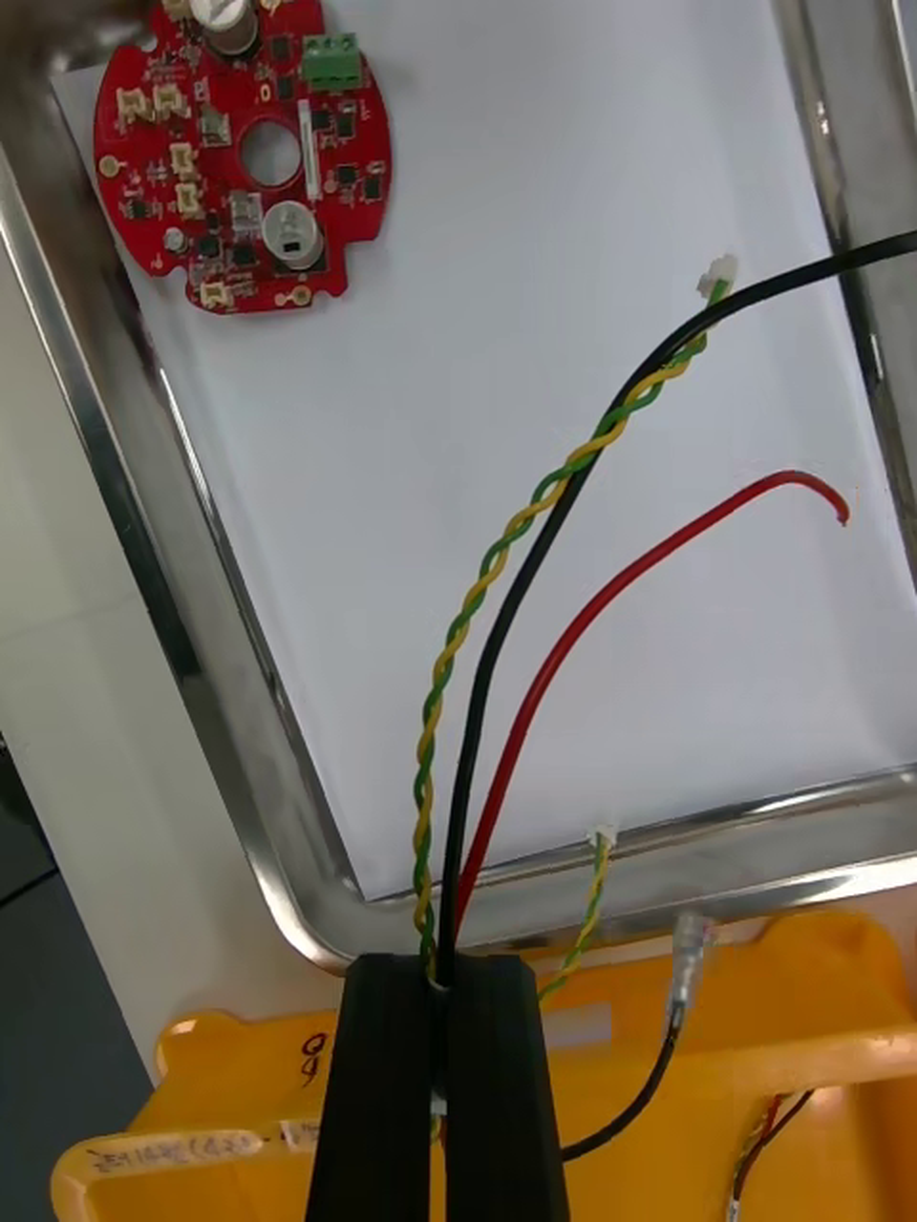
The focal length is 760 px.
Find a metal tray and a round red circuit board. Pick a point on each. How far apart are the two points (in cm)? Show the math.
Metal tray: pixel (170, 629), depth ≈ 24.2 cm
Round red circuit board: pixel (241, 165), depth ≈ 22.9 cm
Difference across the image ≈ 14.5 cm
Depth difference = 24.2 − 22.9 = 1.3 cm
Total distance = √(difference across the image² + depth difference²) = √(14.5² + 1.3²) = 14.6 cm
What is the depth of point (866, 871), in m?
0.229
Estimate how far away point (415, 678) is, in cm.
26.5
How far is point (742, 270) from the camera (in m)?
0.225
